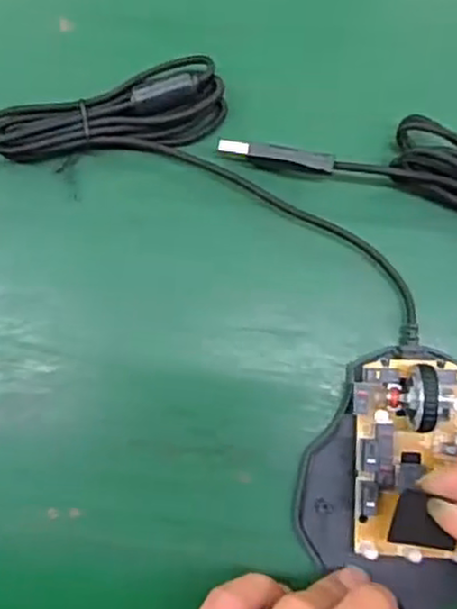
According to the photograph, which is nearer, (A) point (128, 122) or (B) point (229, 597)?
(B) point (229, 597)

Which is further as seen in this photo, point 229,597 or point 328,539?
point 328,539

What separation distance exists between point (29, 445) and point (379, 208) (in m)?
0.18

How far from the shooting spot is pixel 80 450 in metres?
0.29

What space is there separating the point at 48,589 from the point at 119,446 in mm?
69

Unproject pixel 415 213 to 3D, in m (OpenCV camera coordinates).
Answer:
(0.079, -0.038, 0.309)

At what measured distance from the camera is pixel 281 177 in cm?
30.6

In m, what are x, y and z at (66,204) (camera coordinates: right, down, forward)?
(-0.072, -0.044, 0.304)

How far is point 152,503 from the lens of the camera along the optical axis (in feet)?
0.96

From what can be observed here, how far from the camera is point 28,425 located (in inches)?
11.48

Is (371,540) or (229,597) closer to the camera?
(229,597)

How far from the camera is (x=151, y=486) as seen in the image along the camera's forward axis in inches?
11.59

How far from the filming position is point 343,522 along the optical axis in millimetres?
289

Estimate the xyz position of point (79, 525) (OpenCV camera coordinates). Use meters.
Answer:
(-0.064, 0.095, 0.289)

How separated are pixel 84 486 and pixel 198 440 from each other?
0.05m

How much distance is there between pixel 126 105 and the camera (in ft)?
0.97

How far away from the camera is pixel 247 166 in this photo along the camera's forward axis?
12.05 inches

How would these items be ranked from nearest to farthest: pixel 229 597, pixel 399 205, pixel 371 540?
pixel 229 597 → pixel 371 540 → pixel 399 205

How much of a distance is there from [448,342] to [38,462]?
18.0cm

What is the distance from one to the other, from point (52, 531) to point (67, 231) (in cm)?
13.1

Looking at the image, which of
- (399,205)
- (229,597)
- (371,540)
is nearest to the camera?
(229,597)

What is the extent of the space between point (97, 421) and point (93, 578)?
68 mm

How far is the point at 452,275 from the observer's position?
30.2 cm
